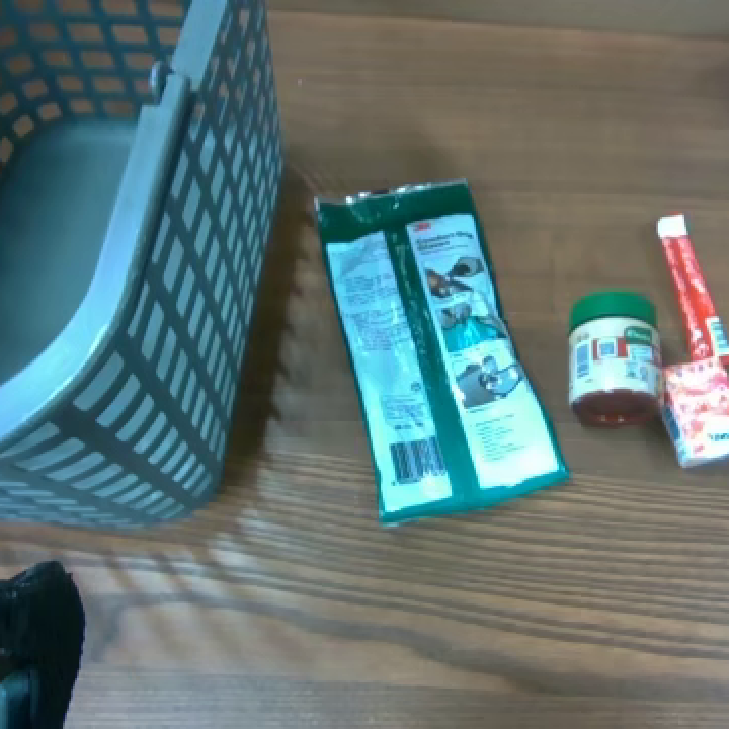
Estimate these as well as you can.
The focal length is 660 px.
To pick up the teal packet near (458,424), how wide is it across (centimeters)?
approximately 12 centimeters
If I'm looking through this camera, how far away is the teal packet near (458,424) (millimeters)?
approximately 486 millimeters
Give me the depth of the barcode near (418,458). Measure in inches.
approximately 19 inches
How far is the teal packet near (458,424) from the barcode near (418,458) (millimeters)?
approximately 40 millimeters
